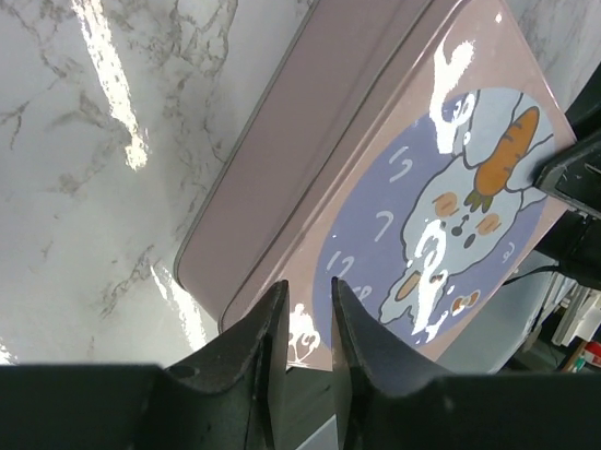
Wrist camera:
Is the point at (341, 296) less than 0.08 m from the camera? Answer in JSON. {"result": false}
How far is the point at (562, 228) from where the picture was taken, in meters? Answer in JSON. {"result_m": 0.485}
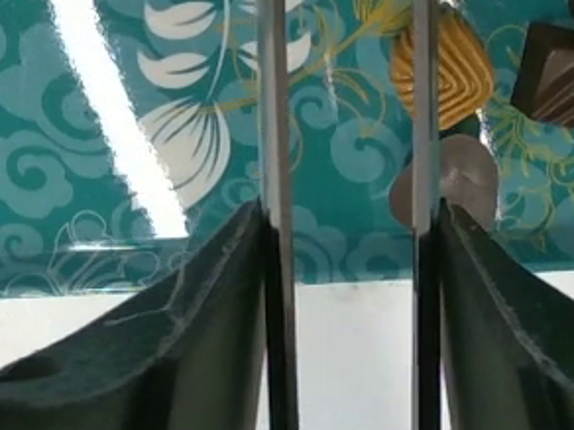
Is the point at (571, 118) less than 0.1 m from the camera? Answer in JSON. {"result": false}
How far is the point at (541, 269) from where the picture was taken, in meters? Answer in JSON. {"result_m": 0.233}
